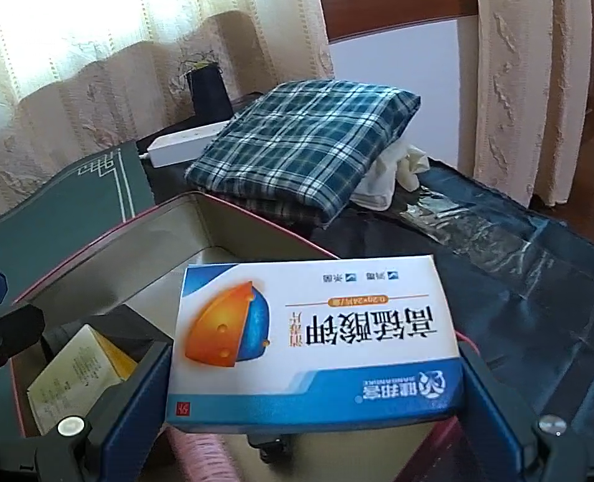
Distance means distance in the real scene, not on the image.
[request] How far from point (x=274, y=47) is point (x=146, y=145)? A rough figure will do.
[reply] 10 inches
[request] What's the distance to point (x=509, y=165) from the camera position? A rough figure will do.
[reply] 41 inches
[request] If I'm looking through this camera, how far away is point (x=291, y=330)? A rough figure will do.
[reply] 4 inches
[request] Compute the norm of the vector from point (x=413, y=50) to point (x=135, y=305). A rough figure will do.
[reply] 33 inches
